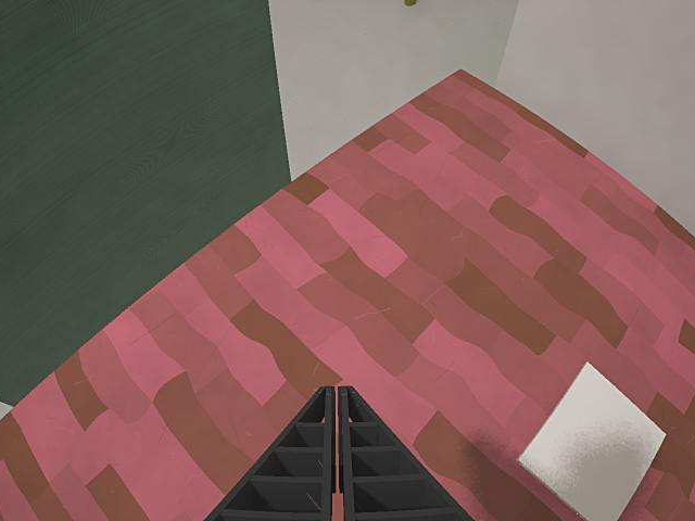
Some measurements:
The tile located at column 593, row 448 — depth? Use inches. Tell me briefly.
About 9.2 in.
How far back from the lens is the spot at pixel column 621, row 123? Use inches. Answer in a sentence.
The spot at pixel column 621, row 123 sits about 17.6 in away.
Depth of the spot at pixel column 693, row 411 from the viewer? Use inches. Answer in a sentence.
It's about 9.7 in away.
